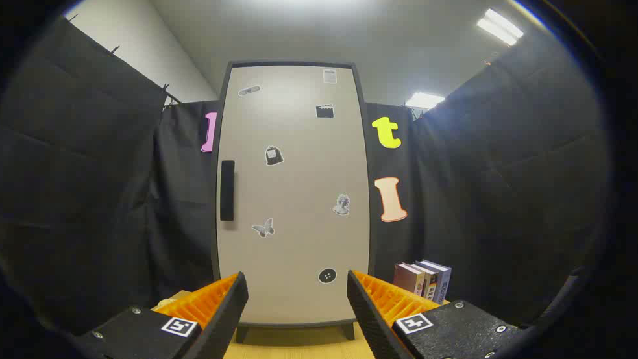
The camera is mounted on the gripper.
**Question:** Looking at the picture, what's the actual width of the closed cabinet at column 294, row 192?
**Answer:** approx. 32.6 cm

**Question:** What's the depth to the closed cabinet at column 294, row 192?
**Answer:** approx. 44.3 cm

